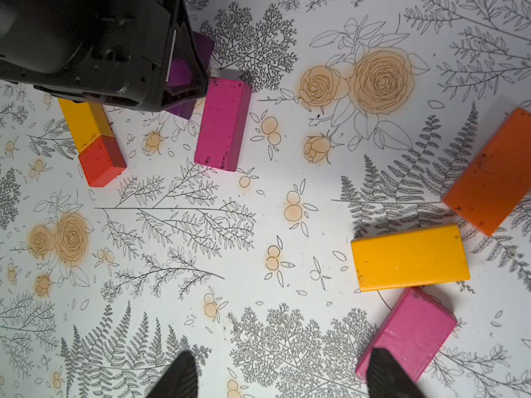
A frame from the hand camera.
Q1. Could you say whether the yellow-orange block at (410, 257) or the orange block at (505, 169) is closer to the end effector tips?
(1) the orange block (2) the yellow-orange block
A1. (2) the yellow-orange block

